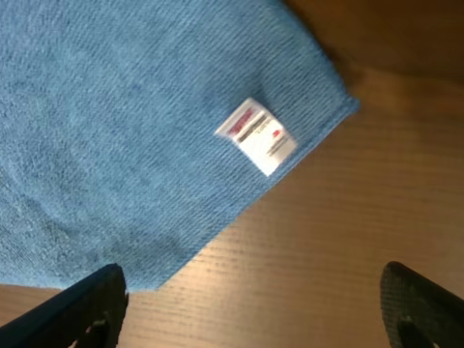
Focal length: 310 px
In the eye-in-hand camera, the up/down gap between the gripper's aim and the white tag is 3.0 cm up.
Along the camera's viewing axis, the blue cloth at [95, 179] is 16.0 cm out.
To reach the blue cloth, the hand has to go left.
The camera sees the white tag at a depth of 14.3 cm.
